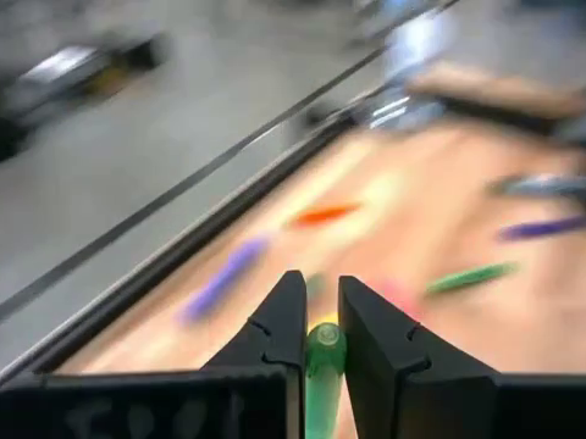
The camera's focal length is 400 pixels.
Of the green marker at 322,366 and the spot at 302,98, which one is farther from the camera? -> the spot at 302,98
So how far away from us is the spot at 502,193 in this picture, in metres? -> 0.481 metres
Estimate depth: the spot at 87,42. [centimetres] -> 292.7 centimetres
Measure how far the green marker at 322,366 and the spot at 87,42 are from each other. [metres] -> 3.505 metres
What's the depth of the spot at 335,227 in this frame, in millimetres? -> 453 millimetres
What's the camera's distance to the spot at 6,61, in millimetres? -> 2450 millimetres
